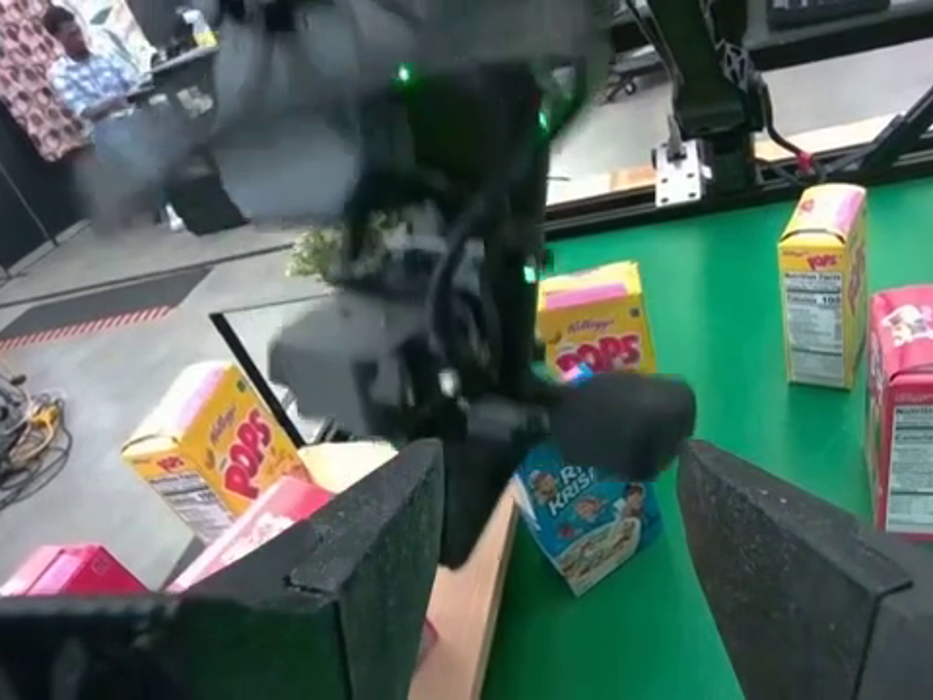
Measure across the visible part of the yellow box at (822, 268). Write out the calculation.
Physical span ≈ 13.8 cm
Endpoints: (822, 185), (822, 384)
Span in pixels = 384 - 185 = 199 px
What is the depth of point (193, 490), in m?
0.36
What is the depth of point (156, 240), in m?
4.34
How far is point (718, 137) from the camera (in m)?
0.67
